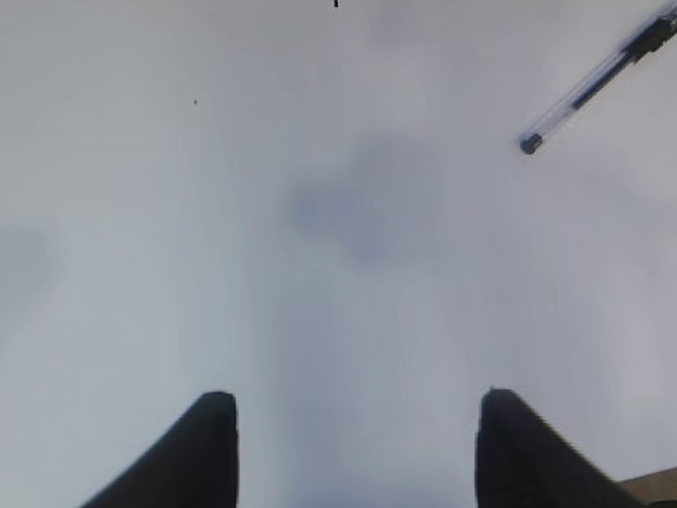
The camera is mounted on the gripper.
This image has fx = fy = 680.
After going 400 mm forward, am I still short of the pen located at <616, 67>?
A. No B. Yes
A
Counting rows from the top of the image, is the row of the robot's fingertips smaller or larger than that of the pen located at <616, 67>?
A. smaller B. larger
B
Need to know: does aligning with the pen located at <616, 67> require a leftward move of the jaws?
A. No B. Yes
A
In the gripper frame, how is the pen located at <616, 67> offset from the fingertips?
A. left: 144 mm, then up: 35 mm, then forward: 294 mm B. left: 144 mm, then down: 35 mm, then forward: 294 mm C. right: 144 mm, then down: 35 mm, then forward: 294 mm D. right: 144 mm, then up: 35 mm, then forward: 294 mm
D
